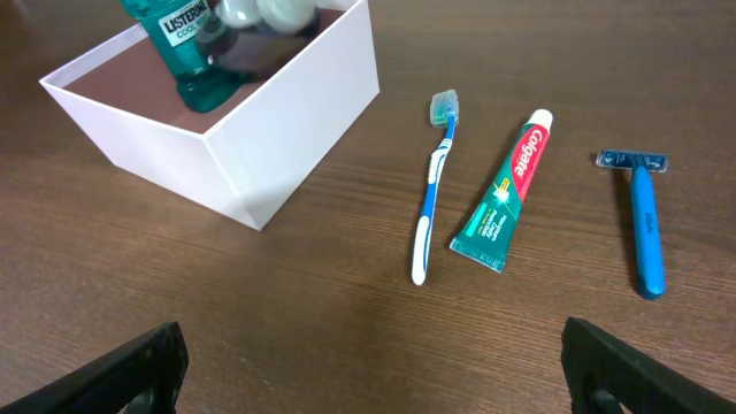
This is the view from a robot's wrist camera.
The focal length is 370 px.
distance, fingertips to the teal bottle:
34.6 centimeters
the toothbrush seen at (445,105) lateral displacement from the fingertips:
6.9 centimeters to the right
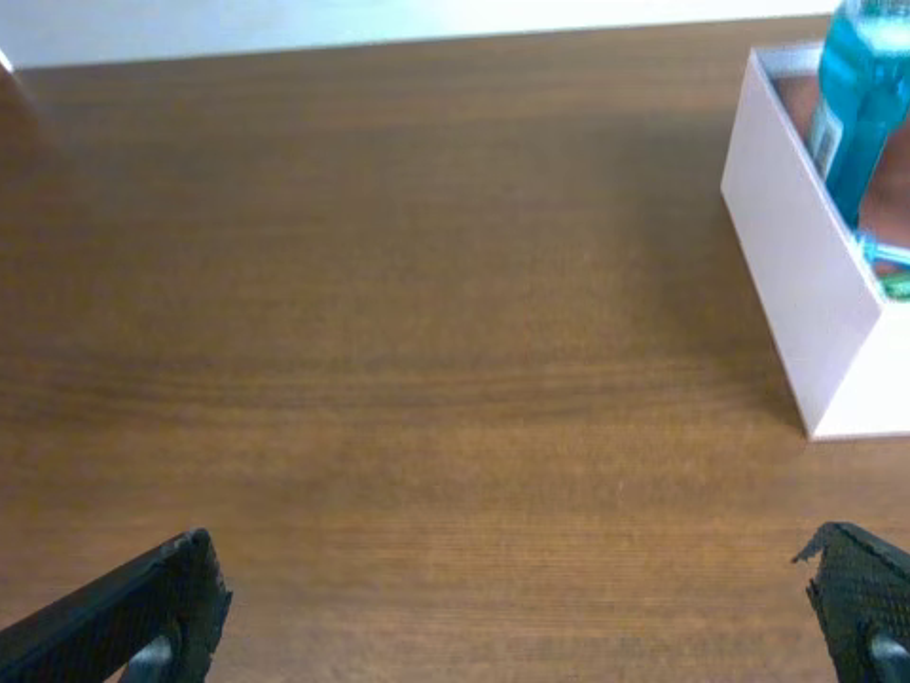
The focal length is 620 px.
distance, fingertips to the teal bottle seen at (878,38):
26.8 centimeters
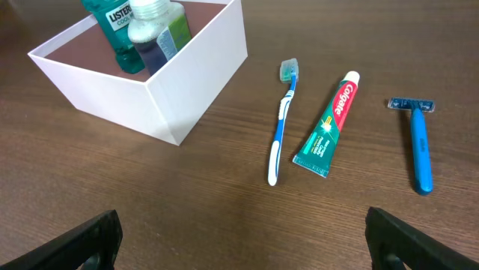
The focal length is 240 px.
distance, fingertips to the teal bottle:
34.6 centimeters
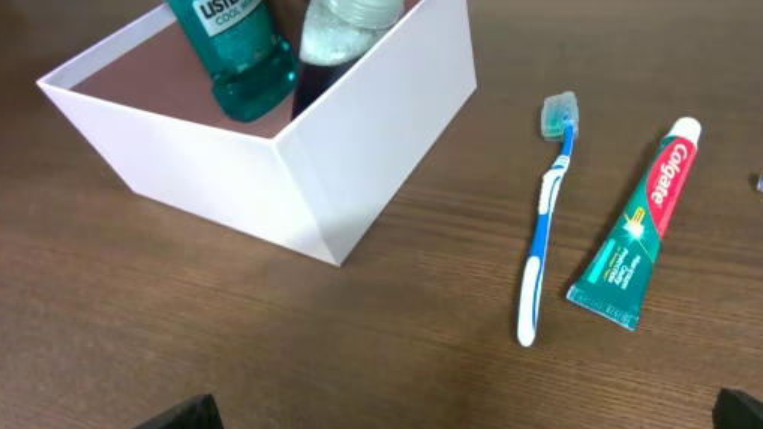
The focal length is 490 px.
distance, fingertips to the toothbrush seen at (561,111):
27.1 centimeters
